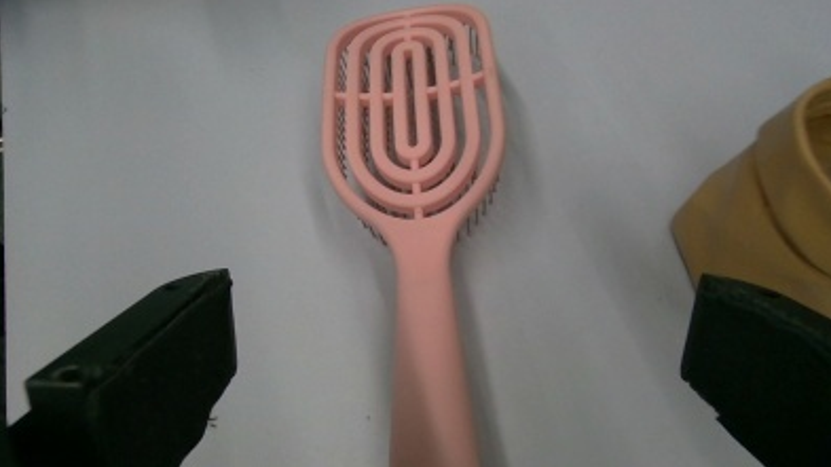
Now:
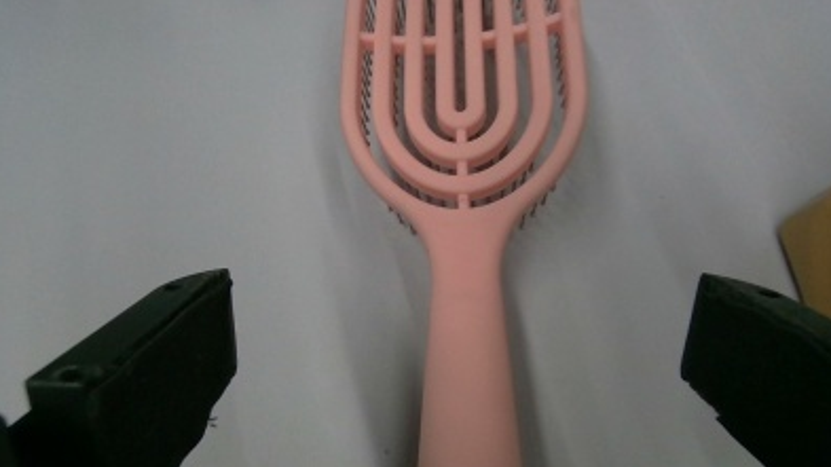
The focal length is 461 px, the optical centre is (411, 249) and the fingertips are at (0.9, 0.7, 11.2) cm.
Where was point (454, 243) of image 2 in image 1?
[414, 247]
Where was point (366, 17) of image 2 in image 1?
[340, 81]
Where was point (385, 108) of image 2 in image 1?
[356, 147]
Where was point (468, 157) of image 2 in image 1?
[420, 179]
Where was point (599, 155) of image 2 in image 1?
[529, 173]
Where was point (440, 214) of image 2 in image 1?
[402, 224]
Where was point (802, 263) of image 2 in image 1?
[688, 248]
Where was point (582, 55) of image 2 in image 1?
[501, 101]
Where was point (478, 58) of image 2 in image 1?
[425, 107]
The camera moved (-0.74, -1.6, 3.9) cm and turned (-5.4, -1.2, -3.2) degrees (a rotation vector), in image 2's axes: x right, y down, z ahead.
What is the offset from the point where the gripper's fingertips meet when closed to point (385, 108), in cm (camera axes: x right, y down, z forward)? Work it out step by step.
Same point in image 1: (356, 147)
Lens distortion: small
With the camera's turn undone = (356, 147) rotated by (5.4, 1.2, 3.2) degrees = (372, 98)
Parallax in x = 372 − 385 = -13 px
Pixels from centre = 372 − 411 = -39 px
Depth = (focal length × move right − pixels from centre × move ahead) / parallax = (461 × (-0.74) − (-39) × 3.9) / (-13) = (-341.14 − (-152.1)) / (-13) = -189.04 / (-13) = 14.5 cm
Right of the camera = (x − centre x) × depth / focal length = (385 − 411) × 14.5 / 461 = -0.8 cm
Down from the camera = (y − centre y) × depth / focal length = (108 − 249) × 14.5 / 461 = -4.4 cm
Offset = (right, down, depth) − fingertips = (-0.8, -4.4, 14.5) − (0.9, 0.7, 11.2) = (-1.7, -5.1, 3.3) cm
Between the fingers? no
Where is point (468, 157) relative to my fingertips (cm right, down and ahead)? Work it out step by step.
Same point in image 1: (420, 179)
Lens distortion: small
With the camera's turn undone = (420, 179) rotated by (5.4, 1.2, 3.2) degrees = (435, 135)
Parallax in x = 435 − 468 = -33 px
Pixels from centre = 435 − 411 = 24 px
Depth = (focal length × move right − pixels from centre × move ahead) / parallax = (461 × (-0.74) − 24 × 3.9) / (-33) = (-341.14 − 93.6) / (-33) = -434.74 / (-33) = 13.2 cm
Right of the camera = (x − centre x) × depth / focal length = (468 − 411) × 13.2 / 461 = 1.6 cm
Down from the camera = (y − centre y) × depth / focal length = (157 − 249) × 13.2 / 461 = -2.6 cm
Offset = (right, down, depth) − fingertips = (1.6, -2.6, 13.2) − (0.9, 0.7, 11.2) = (0.7, -3.3, 2.0) cm
Between the fingers? no
